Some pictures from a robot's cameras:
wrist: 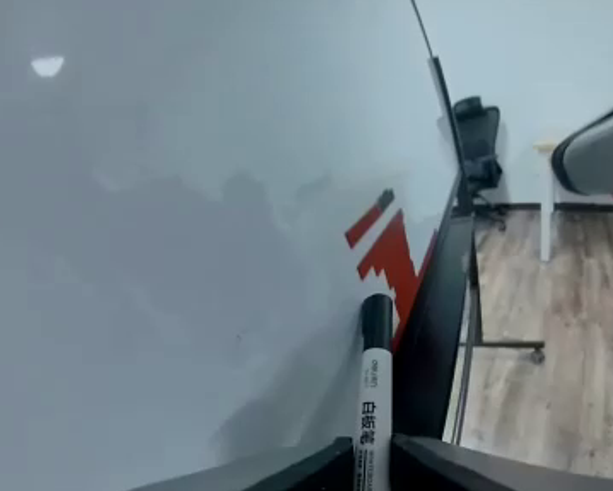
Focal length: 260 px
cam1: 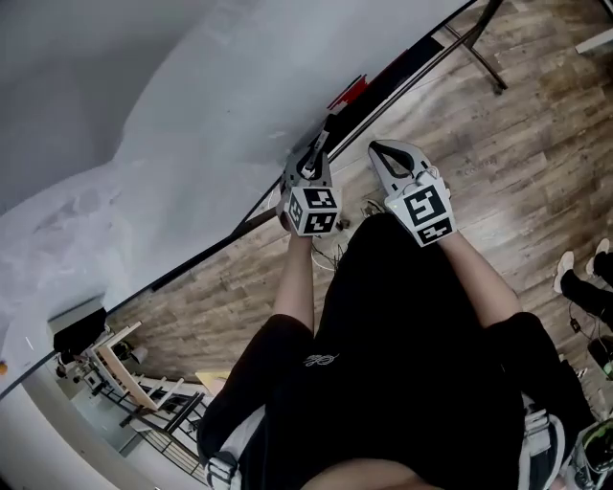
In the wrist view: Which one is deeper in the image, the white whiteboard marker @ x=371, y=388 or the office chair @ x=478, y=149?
office chair
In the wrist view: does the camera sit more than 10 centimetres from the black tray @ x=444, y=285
yes
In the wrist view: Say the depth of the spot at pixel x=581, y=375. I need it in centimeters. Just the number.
59.5
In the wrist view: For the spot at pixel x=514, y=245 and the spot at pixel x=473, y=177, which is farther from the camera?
spot at pixel x=473, y=177
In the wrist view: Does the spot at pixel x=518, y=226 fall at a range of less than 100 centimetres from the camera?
no
